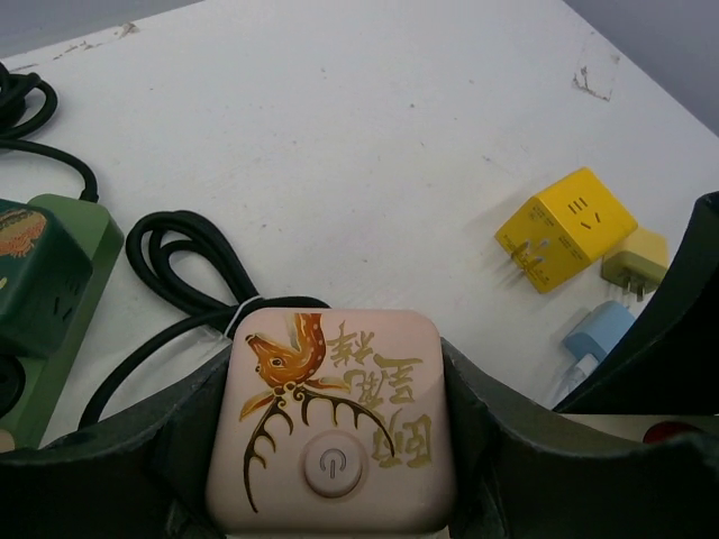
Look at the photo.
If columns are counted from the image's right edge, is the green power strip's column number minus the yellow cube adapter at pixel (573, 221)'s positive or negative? Positive.
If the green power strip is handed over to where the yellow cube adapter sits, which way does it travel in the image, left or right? Right.
